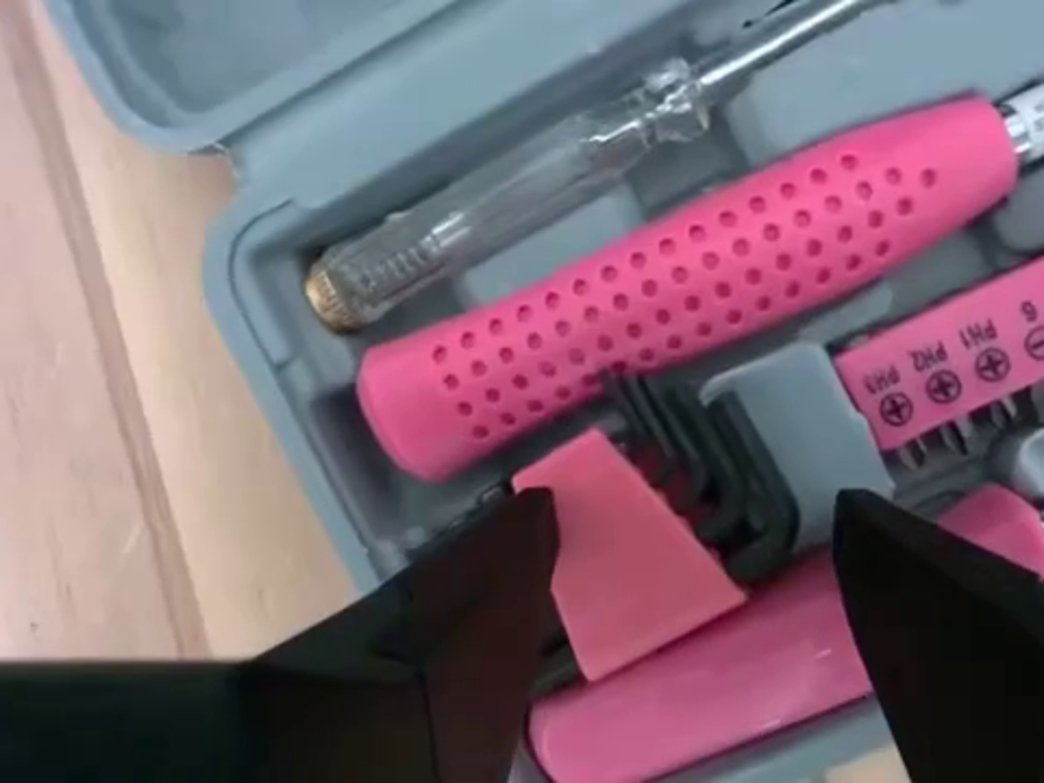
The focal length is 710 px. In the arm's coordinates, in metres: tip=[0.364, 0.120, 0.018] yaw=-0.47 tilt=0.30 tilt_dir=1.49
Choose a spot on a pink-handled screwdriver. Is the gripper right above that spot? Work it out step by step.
Pink-handled screwdriver: pixel (736, 677)
Spot straight below the gripper: (692, 514)
Offset right in the picture ≈ 0.007 m
Offset up in the picture ≈ -0.025 m
Picture right, in the arm's axes = (cos(yaw), sin(yaw)) = (cos(-0.47), sin(-0.47)) = (0.892, -0.453)
Picture up, in the arm's axes = (-sin(yaw), cos(yaw)) = (0.453, 0.892)
Move = offset right × picture right + offset up × picture up = 0.007 × (0.892, -0.453) + (-0.025) × (0.453, 0.892) = (-0.005, -0.025) m
Target = tip + move = (0.364, 0.120) + (-0.005, -0.025) = (0.359, 0.095) m
Distance to move = √((-0.005)² + (-0.025)²) = 0.025 m
Lined up (within 0.02 m)? 0.025 ≥ 0.02, so no
